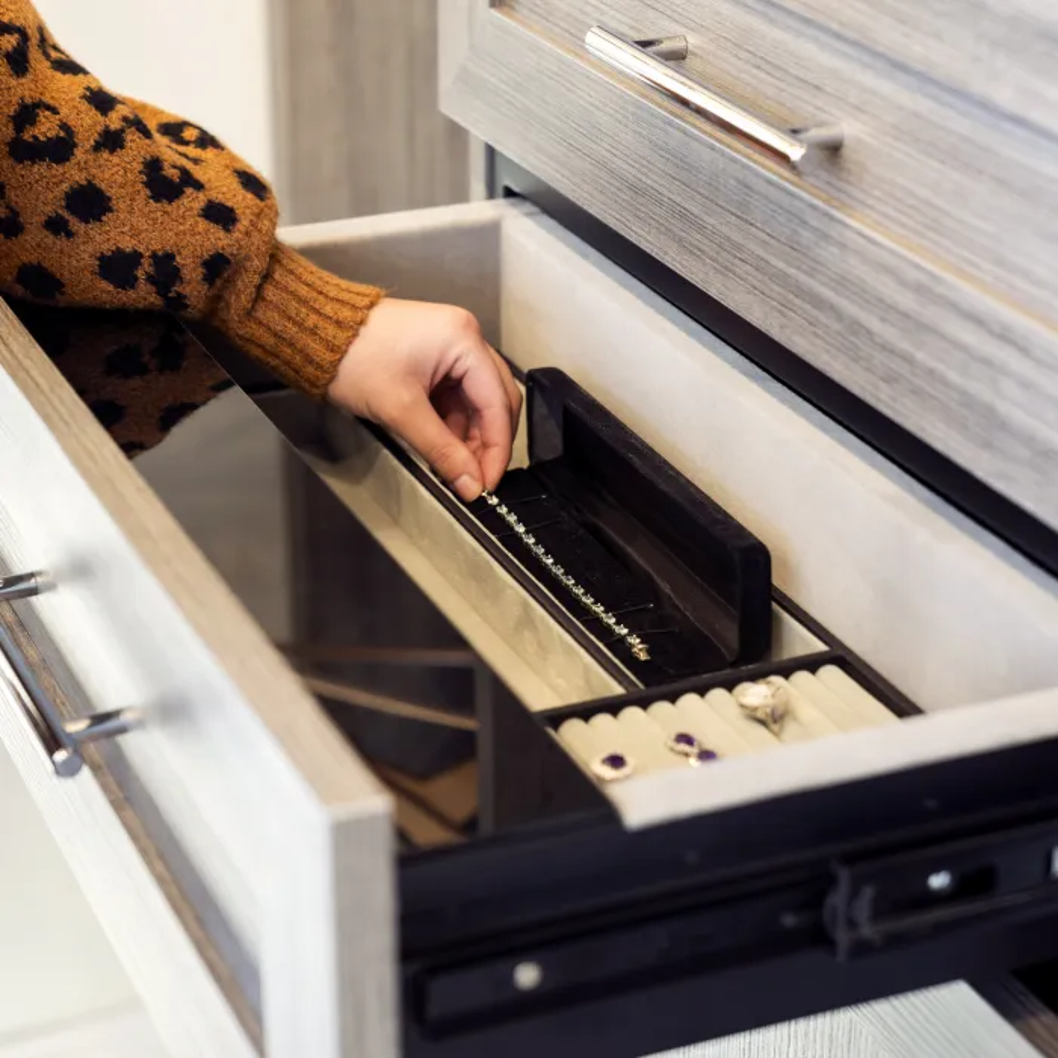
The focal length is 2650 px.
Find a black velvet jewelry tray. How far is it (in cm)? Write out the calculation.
Position in the image: (634, 538)
Endpoints: (528, 375), (745, 662)
Apparent size = √((745 - 528)² + (662 - 375)²) = 360 px
Real size ≈ 20.1 cm
Distance = focal length · real size / apparent size = 2650 · 20.1 / 360 = 148.0 cm
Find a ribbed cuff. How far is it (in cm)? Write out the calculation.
Position in the image: (303, 321)
Endpoints: (280, 378), (322, 269)
Apparent size = √((322 - 280)² + (378 - 269)²) = 117 px
Real size ≈ 7.1 cm
Distance = focal length · real size / apparent size = 2650 · 7.1 / 117 = 160.8 cm
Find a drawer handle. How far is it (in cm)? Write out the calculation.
Position in the image: (705, 98)
Endpoints: (587, 35), (835, 150)
Apparent size = √((835 - 587)² + (150 - 35)²) = 273 px
Real size ≈ 14.6 cm
Distance = focal length · real size / apparent size = 2650 · 14.6 / 273 = 141.7 cm
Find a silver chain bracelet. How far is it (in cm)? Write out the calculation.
Position in the image: (567, 579)
Endpoints: (482, 493), (647, 659)
Apparent size = √((647 - 482)² + (659 - 493)²) = 234 px
Real size ≈ 12.8 cm
Distance = focal length · real size / apparent size = 2650 · 12.8 / 234 = 145.0 cm
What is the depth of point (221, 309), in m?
1.61
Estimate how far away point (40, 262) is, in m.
1.54
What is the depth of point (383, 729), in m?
1.14
